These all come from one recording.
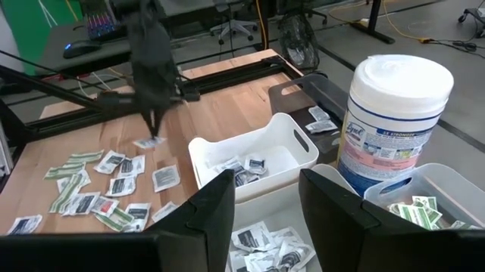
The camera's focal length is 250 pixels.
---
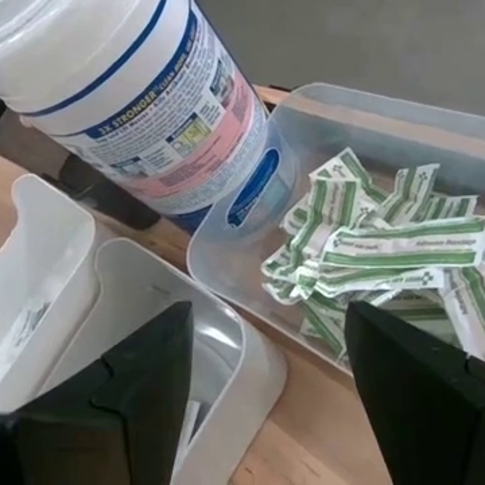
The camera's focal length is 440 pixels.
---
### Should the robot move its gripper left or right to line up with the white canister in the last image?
left

